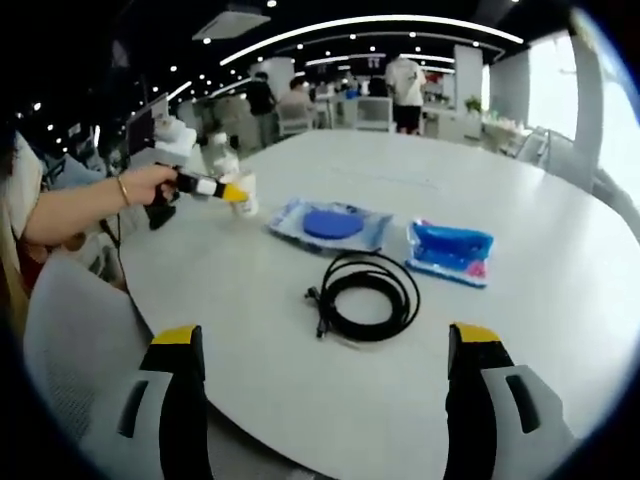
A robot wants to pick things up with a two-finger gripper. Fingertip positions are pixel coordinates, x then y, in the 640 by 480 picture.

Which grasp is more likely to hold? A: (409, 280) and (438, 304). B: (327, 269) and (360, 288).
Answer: B

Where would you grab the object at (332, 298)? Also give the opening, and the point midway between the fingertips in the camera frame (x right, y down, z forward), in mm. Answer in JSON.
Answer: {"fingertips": [[317, 276], [352, 299]], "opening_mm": 58, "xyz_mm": [12, 63, 256]}

